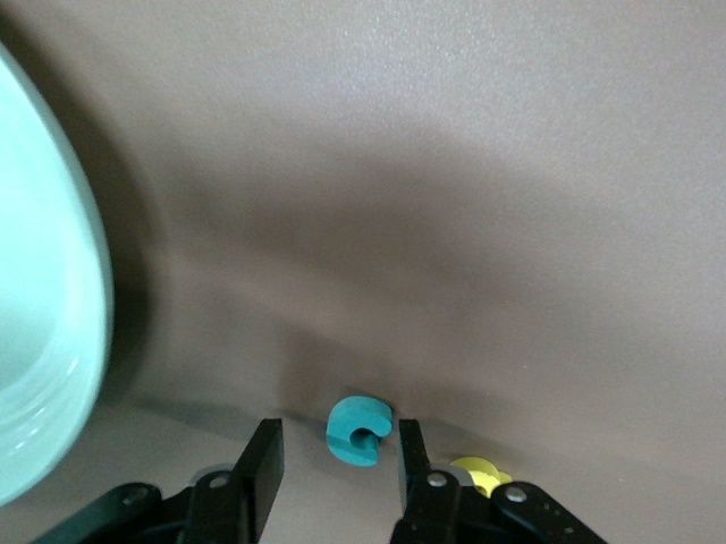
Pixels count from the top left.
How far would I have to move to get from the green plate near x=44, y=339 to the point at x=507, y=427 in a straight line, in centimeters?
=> about 16.4 centimeters
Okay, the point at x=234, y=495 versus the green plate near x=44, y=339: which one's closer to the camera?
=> the point at x=234, y=495
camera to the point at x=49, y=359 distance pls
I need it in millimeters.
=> about 148 millimeters
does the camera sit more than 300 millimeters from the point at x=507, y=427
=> no
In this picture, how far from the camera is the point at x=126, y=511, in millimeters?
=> about 102 millimeters
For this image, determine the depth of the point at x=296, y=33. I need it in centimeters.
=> about 11.9 centimeters
